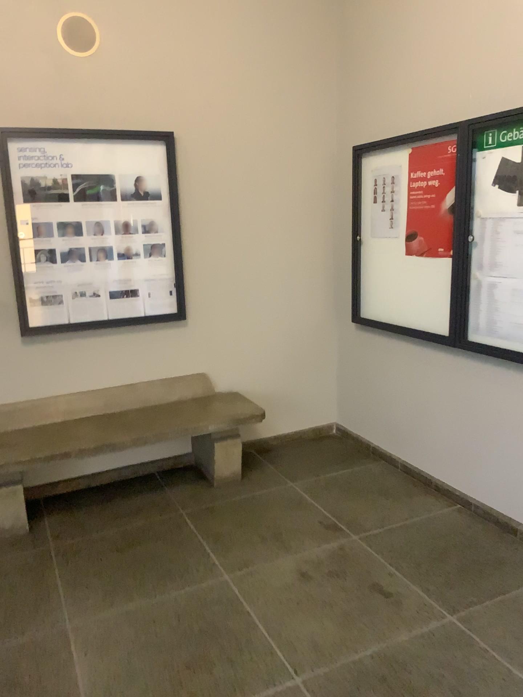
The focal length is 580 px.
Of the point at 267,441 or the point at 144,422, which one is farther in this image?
the point at 267,441

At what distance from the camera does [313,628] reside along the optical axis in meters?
2.25

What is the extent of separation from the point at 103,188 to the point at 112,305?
683 mm

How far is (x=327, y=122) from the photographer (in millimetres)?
3898

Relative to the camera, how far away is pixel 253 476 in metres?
3.62

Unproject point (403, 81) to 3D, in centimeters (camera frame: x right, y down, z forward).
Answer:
(80, -145, 325)

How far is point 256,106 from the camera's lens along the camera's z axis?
3676 millimetres

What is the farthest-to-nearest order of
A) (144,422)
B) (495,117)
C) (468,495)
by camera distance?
(144,422) > (468,495) > (495,117)

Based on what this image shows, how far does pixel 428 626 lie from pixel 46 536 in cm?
192

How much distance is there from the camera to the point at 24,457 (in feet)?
9.78

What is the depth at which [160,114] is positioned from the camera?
3439 millimetres

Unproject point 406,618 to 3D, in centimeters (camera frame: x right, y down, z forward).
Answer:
(57, 109, 229)

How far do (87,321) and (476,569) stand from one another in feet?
8.03

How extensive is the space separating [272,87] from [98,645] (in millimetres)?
3220

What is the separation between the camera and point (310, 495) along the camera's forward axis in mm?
3340

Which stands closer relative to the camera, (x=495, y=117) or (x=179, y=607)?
(x=179, y=607)

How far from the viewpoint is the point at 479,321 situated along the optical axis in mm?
2955

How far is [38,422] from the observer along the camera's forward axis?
3.38 meters

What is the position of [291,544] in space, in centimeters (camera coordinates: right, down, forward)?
(15, 100, 284)

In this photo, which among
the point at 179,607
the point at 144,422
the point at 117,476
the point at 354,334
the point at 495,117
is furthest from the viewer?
the point at 354,334

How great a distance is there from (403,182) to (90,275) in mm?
1895

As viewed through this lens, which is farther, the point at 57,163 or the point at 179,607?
the point at 57,163

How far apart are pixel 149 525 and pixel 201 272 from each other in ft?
5.17
